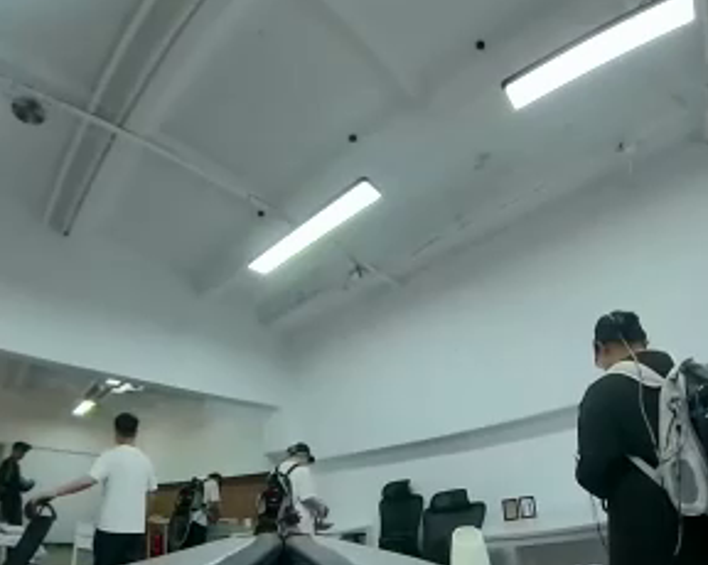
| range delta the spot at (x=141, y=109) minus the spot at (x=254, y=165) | -0.71 metres |
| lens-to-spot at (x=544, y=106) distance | 2.57 metres |
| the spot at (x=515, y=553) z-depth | 2.31 metres |
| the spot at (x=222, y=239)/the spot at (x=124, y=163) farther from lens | the spot at (x=222, y=239) |
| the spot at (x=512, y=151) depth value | 2.88 metres |
